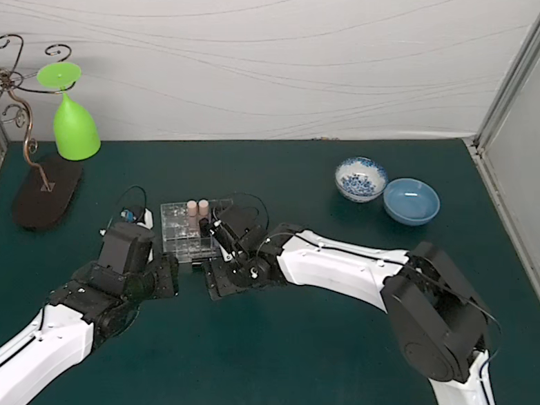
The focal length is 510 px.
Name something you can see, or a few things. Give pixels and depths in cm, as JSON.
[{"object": "blue floral bowl", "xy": [360, 179], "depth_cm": 114.6}, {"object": "copper wire stand black base", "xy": [45, 194], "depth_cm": 111.4}, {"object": "green plastic goblet", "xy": [77, 138], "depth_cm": 93.8}]
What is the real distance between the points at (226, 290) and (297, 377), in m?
0.196
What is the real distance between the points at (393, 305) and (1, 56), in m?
0.808
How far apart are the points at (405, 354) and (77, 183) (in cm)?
80.2
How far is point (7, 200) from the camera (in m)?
1.120
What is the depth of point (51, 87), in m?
0.873
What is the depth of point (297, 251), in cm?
67.7
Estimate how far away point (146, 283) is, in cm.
72.8
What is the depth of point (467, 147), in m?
1.255
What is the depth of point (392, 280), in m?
0.549
